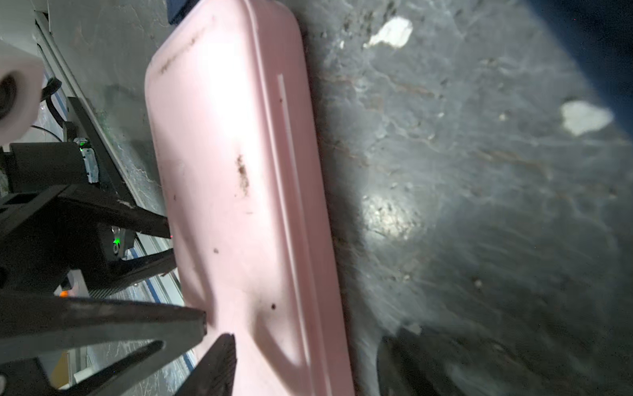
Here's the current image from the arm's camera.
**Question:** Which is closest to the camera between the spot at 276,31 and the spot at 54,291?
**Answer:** the spot at 276,31

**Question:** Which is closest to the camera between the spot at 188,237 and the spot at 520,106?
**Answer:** the spot at 520,106

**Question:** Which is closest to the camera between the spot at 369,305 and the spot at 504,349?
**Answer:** the spot at 504,349

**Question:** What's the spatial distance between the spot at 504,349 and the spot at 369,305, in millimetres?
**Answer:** 42 millimetres

